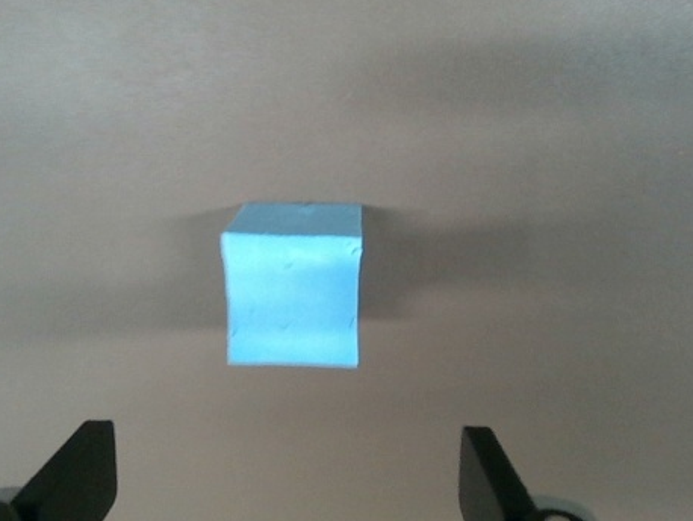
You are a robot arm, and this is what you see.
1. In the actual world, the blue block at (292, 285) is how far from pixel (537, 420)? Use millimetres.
178
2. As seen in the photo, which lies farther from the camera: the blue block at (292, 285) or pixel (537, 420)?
pixel (537, 420)
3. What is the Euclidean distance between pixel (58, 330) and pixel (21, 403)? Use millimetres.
53
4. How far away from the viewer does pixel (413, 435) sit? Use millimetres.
341
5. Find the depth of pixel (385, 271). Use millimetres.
312
